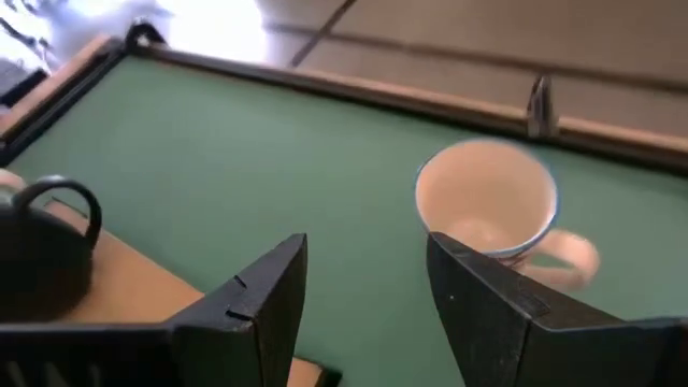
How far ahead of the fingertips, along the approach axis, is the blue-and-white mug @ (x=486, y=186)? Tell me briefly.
0.112 meters or so.
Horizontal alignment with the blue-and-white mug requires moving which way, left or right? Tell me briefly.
Right!
